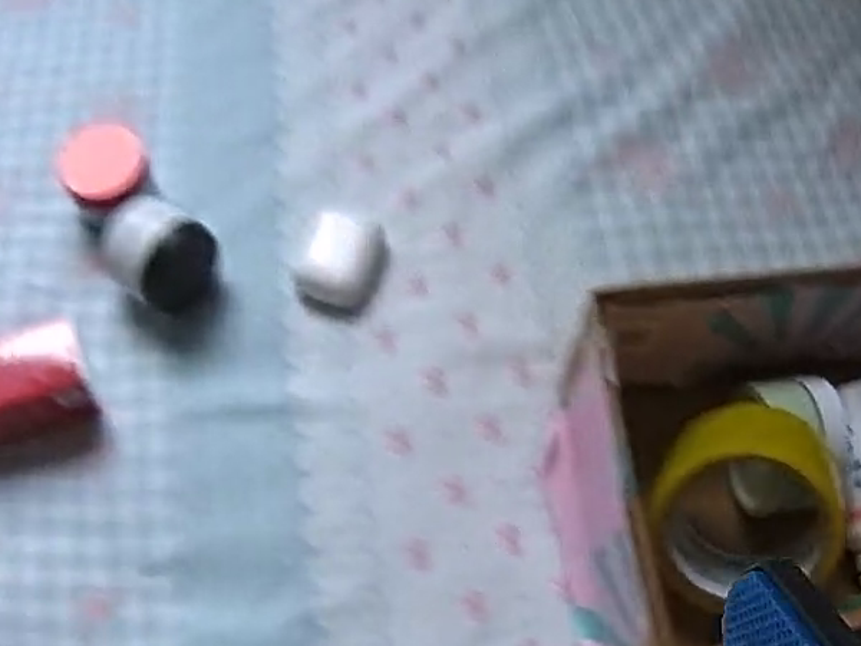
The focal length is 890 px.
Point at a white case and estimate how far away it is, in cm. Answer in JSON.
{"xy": [339, 261], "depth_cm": 49.6}
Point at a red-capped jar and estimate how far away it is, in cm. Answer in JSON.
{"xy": [102, 165], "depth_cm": 50.5}
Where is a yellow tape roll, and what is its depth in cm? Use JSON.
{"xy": [731, 452], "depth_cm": 35.9}
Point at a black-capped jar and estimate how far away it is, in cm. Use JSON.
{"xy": [164, 254], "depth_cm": 46.8}
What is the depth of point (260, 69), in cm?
58.6
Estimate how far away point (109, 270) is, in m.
0.51
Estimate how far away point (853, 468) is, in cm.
39.6
